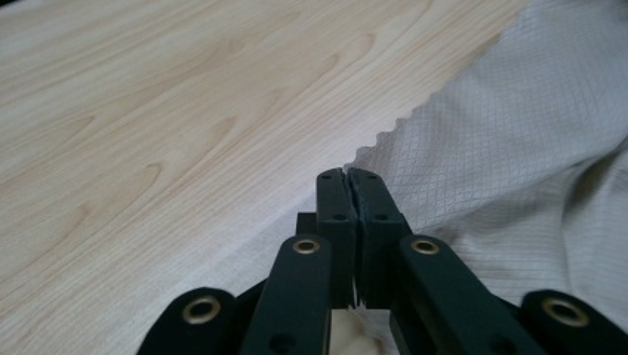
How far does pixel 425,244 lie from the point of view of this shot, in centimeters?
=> 7cm
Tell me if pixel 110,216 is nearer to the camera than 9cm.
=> No
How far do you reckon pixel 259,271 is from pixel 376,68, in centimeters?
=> 15cm
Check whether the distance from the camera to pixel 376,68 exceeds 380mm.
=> No
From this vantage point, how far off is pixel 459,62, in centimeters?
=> 21cm
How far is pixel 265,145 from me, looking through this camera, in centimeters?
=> 18cm
